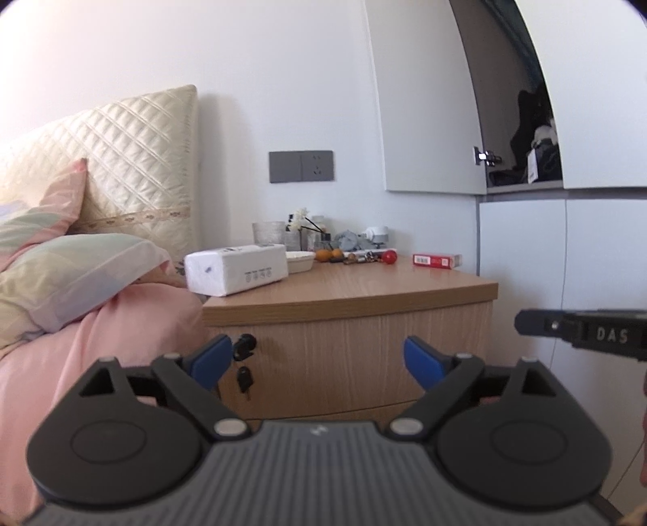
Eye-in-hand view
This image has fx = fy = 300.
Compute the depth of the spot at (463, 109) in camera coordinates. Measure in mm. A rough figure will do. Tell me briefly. The spot at (463, 109) is at a depth of 784 millimetres.
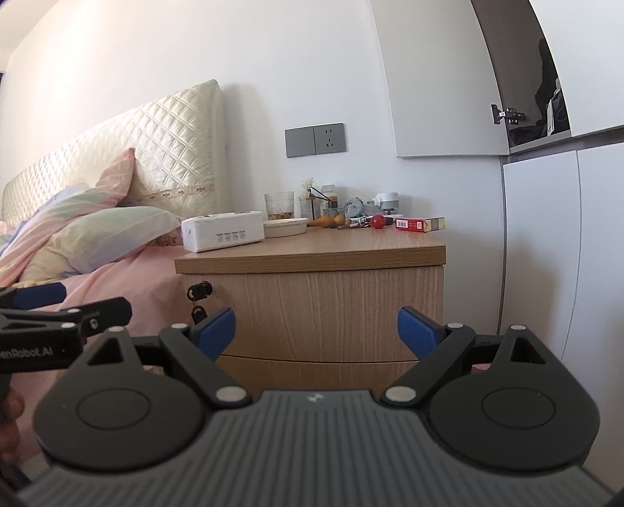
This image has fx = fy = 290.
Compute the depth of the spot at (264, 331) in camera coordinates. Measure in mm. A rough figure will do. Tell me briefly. The spot at (264, 331) is at a depth of 423 millimetres.
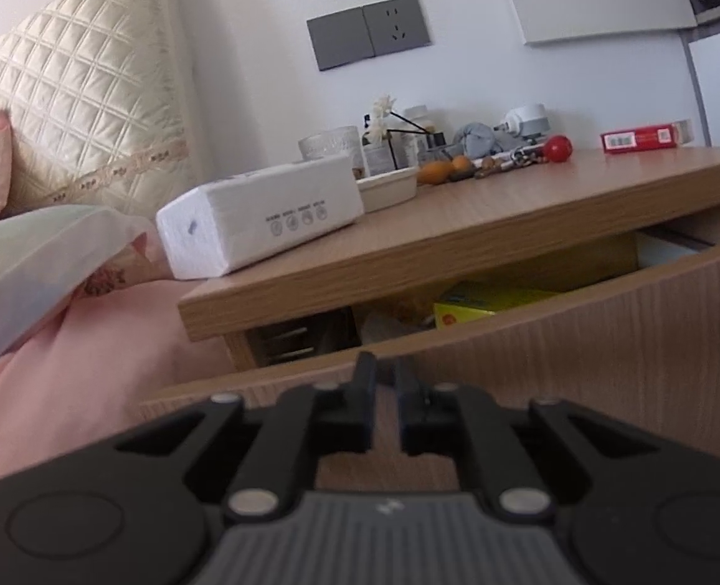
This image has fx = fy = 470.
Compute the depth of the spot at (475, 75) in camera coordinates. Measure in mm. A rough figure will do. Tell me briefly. The spot at (475, 75) is at a depth of 628 millimetres.
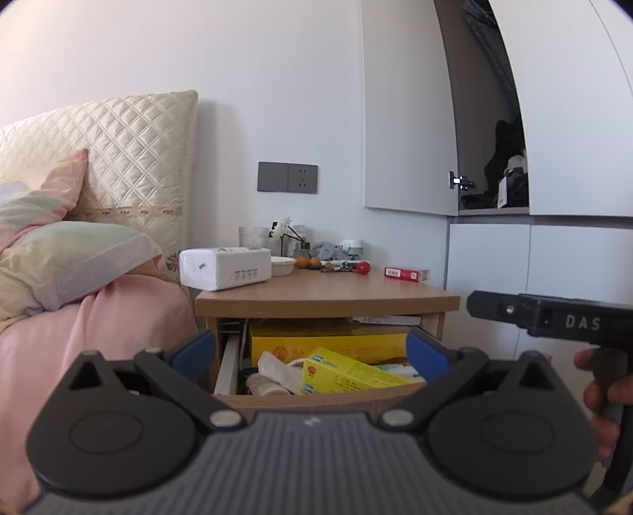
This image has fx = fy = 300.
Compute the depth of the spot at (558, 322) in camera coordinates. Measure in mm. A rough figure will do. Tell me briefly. The spot at (558, 322) is at a depth of 117 millimetres.
